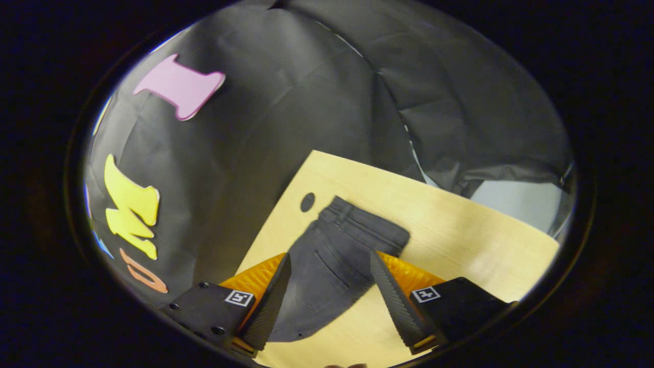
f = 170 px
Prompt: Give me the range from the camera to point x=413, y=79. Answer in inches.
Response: Roughly 15 inches

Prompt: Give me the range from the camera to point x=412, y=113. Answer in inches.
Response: Roughly 21 inches

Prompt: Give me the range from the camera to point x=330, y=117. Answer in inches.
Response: Roughly 18 inches

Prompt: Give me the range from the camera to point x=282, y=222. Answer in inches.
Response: Roughly 17 inches

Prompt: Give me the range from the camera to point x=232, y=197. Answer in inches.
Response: Roughly 16 inches

